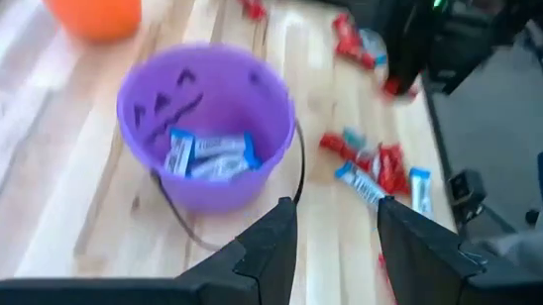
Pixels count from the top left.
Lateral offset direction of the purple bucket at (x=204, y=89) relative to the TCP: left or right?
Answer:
left
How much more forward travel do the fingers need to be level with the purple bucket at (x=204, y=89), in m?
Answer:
about 0.320 metres
